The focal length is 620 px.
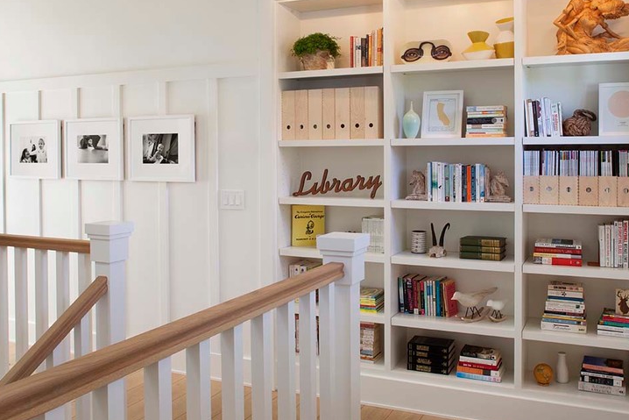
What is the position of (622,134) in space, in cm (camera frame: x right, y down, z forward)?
(142, -35, 275)

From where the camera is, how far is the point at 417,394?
3.16 meters

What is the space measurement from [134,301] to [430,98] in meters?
2.31

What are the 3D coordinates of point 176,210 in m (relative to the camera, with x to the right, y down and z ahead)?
(-0.86, 0.00, 3.90)

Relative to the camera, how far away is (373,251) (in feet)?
11.0

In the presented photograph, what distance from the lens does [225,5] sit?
11.9ft

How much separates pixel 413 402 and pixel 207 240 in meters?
1.55

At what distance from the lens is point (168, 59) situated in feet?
12.7

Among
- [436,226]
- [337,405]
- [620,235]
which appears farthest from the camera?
[436,226]

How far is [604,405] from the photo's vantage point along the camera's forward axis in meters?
2.80

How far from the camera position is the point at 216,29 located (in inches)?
145

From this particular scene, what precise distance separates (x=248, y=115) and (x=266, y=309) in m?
2.23

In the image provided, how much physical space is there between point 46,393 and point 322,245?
1.05 meters

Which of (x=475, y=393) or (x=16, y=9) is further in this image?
(x=16, y=9)

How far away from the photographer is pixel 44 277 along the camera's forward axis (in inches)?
105

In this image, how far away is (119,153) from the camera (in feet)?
13.4

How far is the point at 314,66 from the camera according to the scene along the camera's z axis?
3383 mm

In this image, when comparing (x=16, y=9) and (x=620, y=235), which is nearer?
(x=620, y=235)

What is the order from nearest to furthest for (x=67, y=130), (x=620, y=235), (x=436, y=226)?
(x=620, y=235) < (x=436, y=226) < (x=67, y=130)

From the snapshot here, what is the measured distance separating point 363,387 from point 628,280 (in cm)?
144

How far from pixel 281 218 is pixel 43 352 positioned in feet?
4.79

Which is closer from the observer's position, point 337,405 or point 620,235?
point 337,405

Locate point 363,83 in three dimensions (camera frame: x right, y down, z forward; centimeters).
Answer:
(28, -72, 349)
